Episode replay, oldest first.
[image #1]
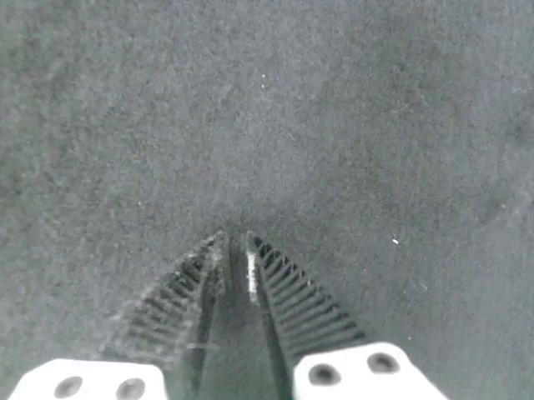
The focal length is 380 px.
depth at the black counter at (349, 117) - 13.9 cm
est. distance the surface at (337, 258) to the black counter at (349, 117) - 5.3 cm
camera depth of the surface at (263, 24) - 13.0 cm
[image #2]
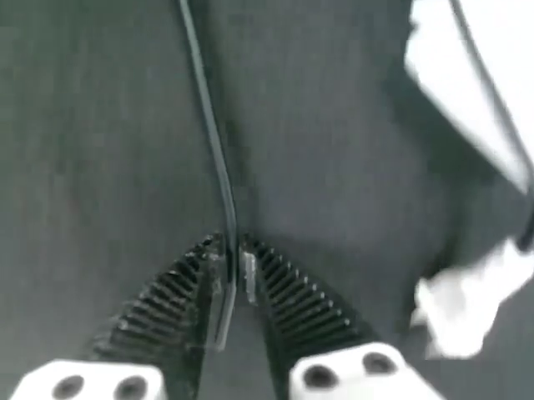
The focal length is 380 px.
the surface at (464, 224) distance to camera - 13.7 cm
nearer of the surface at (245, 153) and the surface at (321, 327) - the surface at (321, 327)
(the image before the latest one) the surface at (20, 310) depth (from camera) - 12.3 cm
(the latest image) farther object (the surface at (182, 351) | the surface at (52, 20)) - the surface at (52, 20)
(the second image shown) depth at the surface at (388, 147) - 12.6 cm
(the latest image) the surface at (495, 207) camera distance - 13.4 cm
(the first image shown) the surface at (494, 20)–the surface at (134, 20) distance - 13.7 cm
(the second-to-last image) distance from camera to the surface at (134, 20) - 12.1 cm
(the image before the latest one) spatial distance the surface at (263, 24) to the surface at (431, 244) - 10.3 cm
